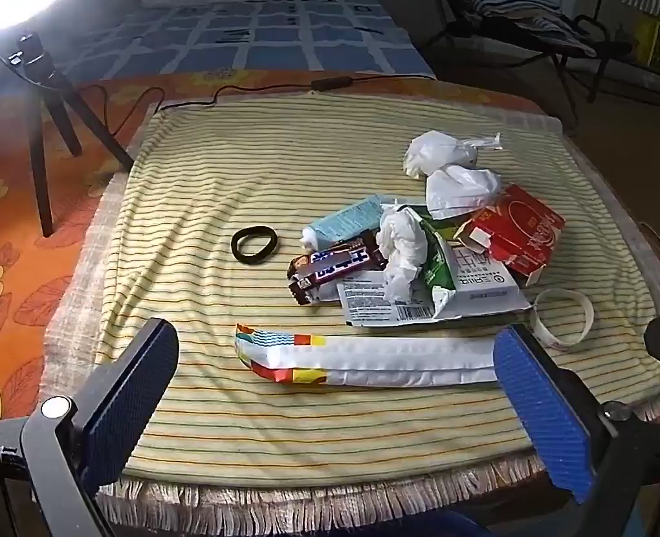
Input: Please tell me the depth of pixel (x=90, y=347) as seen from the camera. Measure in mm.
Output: 268 mm
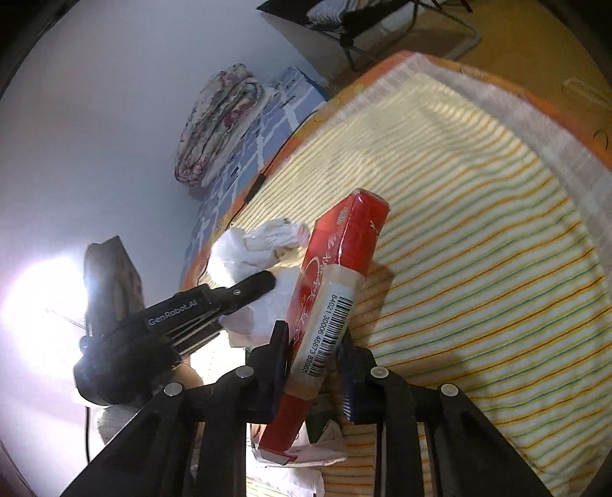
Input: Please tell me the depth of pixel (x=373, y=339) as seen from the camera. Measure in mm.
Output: 157 mm
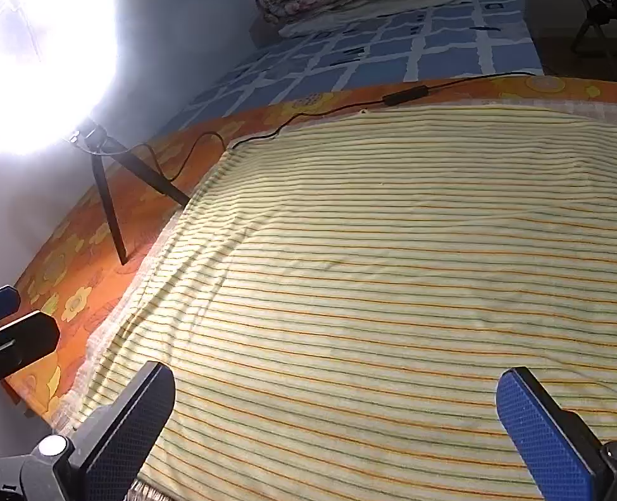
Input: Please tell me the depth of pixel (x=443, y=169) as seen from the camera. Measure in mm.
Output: 372 mm
